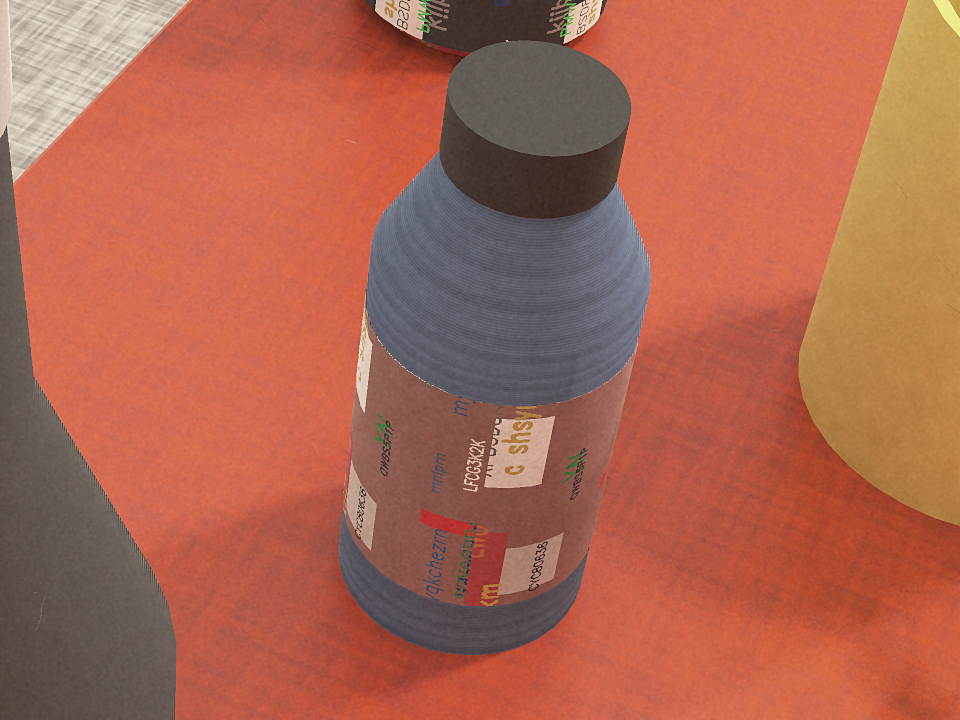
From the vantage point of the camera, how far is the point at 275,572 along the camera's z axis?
423 millimetres

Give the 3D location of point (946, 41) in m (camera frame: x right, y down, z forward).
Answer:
(0.085, -0.058, 0.396)

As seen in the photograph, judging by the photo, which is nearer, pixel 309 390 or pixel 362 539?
pixel 362 539

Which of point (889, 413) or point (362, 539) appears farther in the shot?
point (889, 413)

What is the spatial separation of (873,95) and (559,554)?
20.5 cm

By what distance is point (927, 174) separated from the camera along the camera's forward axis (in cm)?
41.1

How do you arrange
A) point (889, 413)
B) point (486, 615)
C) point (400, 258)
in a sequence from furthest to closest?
point (889, 413)
point (486, 615)
point (400, 258)

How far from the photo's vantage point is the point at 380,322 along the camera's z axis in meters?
0.371

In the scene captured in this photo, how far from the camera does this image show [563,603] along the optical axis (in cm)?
41.9

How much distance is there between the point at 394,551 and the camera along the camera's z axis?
40.1 cm

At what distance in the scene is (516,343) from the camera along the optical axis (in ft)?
1.173

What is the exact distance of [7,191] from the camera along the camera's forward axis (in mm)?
185

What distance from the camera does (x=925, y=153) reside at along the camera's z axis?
410 millimetres

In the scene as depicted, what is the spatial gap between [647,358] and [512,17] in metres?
0.104

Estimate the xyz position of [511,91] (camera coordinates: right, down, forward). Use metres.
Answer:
(0.005, -0.043, 0.351)

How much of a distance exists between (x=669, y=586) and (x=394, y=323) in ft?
0.323

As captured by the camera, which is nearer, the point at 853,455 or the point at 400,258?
the point at 400,258

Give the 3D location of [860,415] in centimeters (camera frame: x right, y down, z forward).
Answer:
(7.9, 1.2, 45.3)

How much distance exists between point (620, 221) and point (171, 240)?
0.508 feet

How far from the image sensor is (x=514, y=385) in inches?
14.29

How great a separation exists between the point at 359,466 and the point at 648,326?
0.357 feet

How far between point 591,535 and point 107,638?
0.206 meters

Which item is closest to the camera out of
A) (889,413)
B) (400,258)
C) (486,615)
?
(400,258)
